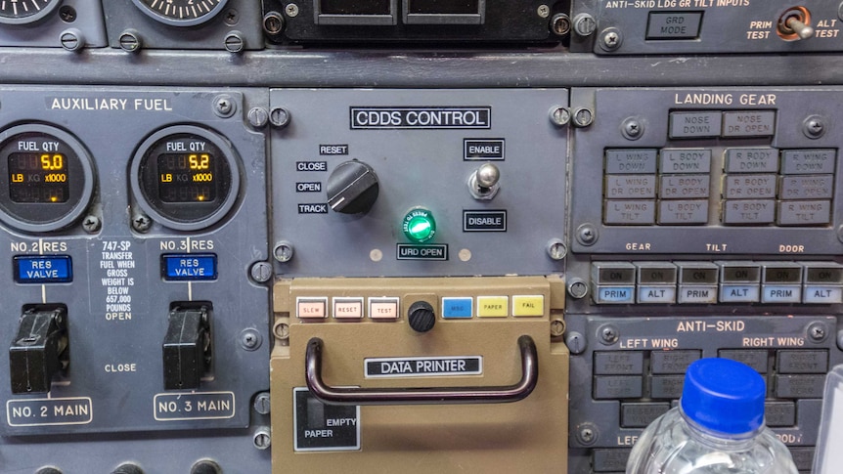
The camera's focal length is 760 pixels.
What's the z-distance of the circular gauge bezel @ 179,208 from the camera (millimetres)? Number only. 367
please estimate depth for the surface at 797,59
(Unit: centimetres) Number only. 36.7
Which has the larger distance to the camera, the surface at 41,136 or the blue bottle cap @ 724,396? surface at 41,136
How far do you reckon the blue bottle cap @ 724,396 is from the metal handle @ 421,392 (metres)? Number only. 0.128
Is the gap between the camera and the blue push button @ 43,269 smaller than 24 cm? no
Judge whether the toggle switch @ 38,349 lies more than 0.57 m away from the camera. no
